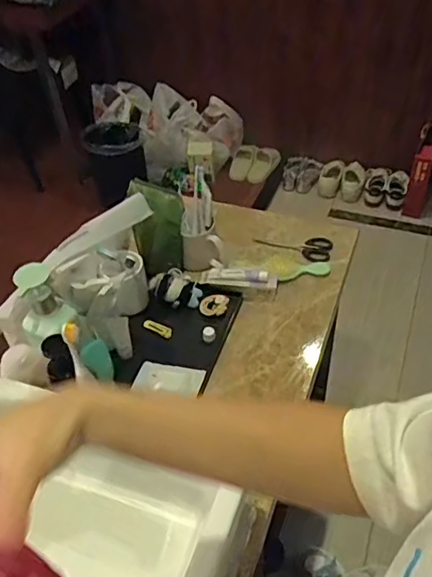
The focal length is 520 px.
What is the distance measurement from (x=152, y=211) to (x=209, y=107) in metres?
1.457

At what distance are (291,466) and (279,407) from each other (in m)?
0.039

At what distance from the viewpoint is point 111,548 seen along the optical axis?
621mm

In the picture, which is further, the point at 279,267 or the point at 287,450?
the point at 279,267

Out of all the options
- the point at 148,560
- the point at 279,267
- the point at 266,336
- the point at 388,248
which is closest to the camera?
the point at 148,560

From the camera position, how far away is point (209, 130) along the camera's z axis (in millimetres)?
2177

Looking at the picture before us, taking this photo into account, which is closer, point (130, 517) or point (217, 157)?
point (130, 517)

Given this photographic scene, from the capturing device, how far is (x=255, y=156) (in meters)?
2.215

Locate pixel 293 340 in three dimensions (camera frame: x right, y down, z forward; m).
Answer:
(0.127, 0.085, 0.855)

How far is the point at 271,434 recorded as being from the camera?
0.346m

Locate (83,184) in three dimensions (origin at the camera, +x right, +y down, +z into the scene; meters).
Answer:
(-0.518, -0.406, 2.062)

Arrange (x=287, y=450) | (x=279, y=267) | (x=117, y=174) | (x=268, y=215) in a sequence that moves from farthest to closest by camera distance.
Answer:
1. (x=117, y=174)
2. (x=268, y=215)
3. (x=279, y=267)
4. (x=287, y=450)

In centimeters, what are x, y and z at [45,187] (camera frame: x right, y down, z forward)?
(-66.4, -39.4, 205.1)

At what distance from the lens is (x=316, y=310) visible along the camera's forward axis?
3.015ft

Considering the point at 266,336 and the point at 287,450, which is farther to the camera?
the point at 266,336

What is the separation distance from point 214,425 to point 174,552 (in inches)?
13.12

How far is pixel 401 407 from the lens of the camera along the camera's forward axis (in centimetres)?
33.7

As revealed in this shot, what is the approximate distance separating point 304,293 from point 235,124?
1498mm

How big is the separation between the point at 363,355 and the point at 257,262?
904 mm

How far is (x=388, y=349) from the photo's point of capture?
5.773ft

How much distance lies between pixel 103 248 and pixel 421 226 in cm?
147.9

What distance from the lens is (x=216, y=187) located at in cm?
216.1

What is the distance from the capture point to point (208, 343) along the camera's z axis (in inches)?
33.84
